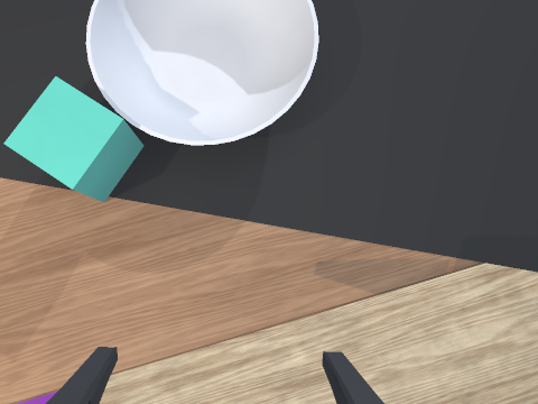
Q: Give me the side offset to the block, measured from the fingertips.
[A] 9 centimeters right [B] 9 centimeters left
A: [B]
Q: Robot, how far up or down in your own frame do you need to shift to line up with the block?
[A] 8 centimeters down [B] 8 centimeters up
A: [B]
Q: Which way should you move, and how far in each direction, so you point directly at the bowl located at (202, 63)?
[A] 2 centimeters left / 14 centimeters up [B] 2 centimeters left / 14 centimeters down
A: [A]
